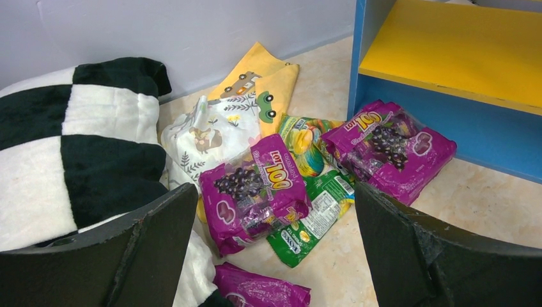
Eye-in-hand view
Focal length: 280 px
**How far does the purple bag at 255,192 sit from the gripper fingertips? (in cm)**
26.5 centimetres, roughly.

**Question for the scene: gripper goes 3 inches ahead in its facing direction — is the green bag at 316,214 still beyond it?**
Yes

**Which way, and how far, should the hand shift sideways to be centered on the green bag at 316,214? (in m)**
0.062 metres to the right to line up with the green bag at 316,214.

